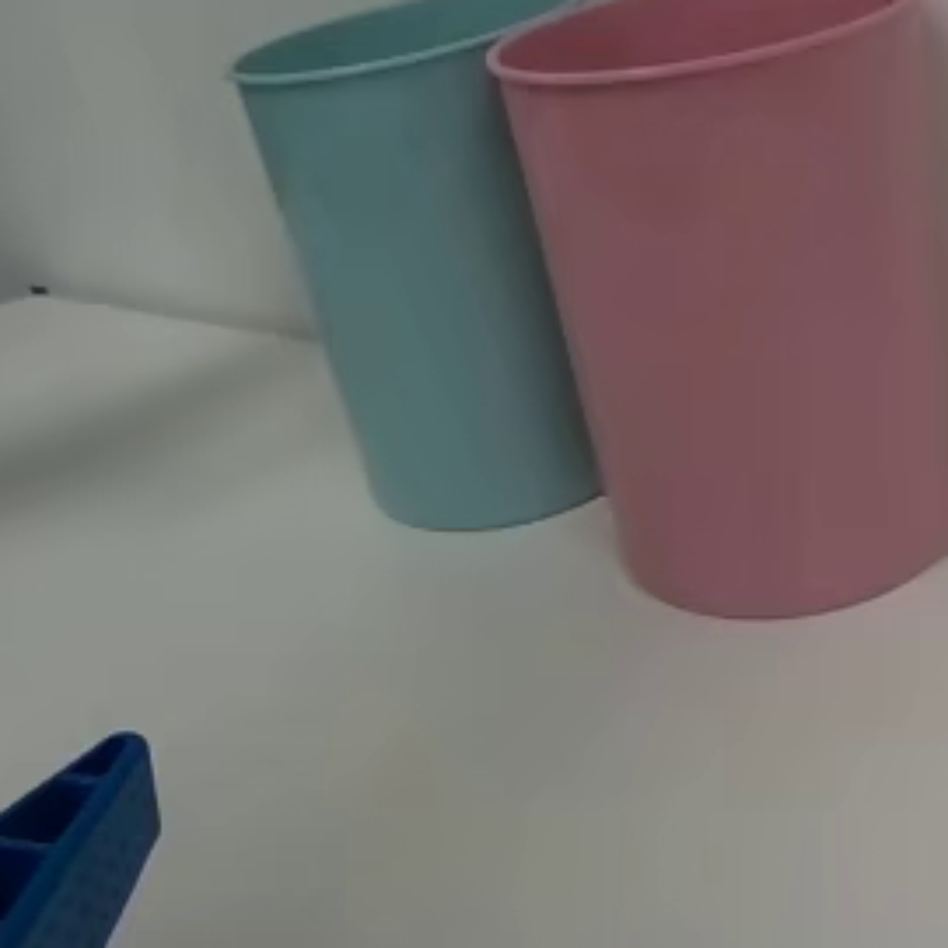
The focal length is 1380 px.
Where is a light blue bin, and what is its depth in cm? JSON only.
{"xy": [428, 271], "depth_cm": 58.9}
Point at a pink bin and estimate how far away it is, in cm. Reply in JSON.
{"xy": [743, 309], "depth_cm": 48.2}
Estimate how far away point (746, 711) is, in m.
0.496
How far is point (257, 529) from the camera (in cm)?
68.9
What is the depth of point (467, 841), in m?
0.459
